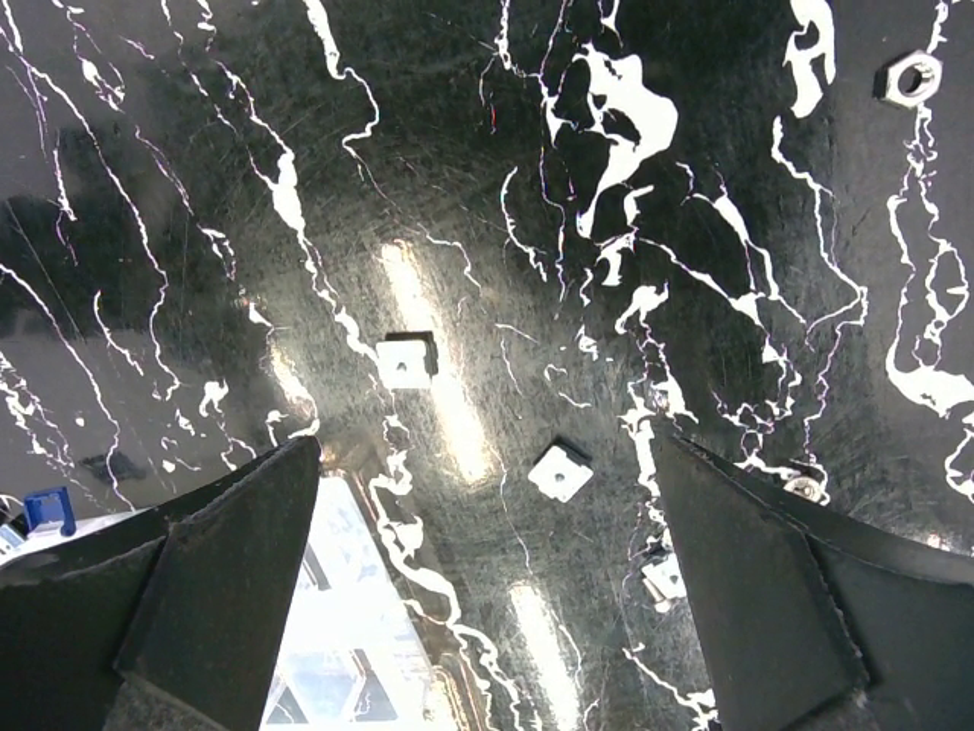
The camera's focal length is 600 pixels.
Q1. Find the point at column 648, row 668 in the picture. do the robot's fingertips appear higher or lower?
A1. The robot's fingertips are higher in the picture.

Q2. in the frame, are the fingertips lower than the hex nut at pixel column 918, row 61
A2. Yes.

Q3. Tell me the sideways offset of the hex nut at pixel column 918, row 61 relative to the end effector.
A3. About 0.120 m right, I think.

